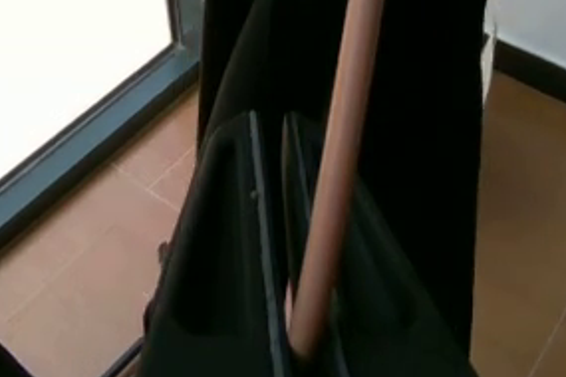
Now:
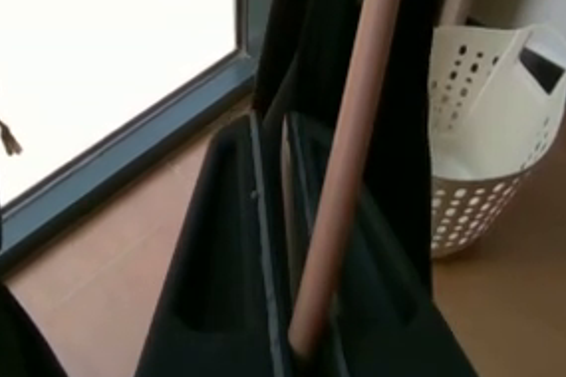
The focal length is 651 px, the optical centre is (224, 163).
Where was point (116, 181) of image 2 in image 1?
[62, 186]
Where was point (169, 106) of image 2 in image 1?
[110, 106]
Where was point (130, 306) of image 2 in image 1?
[86, 309]
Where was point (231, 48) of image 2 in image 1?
[167, 43]
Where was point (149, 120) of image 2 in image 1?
[91, 121]
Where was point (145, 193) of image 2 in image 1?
[93, 195]
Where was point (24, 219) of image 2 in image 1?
out of view
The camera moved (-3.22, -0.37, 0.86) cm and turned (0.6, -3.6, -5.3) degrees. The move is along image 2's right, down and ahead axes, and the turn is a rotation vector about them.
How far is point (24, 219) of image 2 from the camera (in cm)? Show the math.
Same point in image 1: out of view, so can't triangulate
Depth by eye ≈ 137.2 cm
